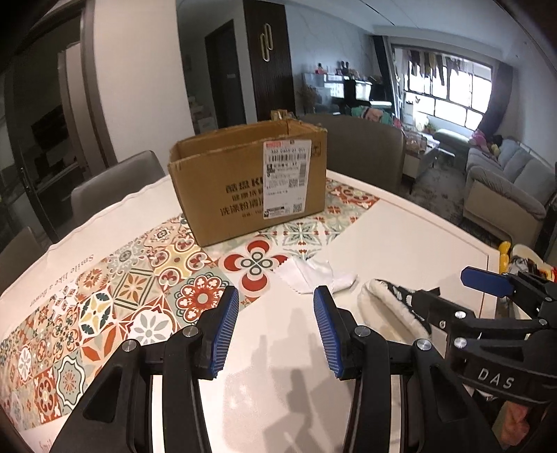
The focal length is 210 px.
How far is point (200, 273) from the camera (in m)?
0.291
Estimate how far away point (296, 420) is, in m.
0.141
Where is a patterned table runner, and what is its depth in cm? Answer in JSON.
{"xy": [115, 296], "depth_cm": 26.2}
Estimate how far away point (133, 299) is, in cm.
25.8
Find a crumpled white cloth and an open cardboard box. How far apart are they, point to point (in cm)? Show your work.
Crumpled white cloth: pixel (313, 275), depth ≈ 26.8 cm
Open cardboard box: pixel (249, 185), depth ≈ 29.3 cm
Difference across the image ≈ 14.9 cm
Depth difference = 29.3 - 26.8 = 2.5 cm
Total distance = √(difference across the image² + depth difference²) = √(14.9² + 2.5²) = 15.1 cm
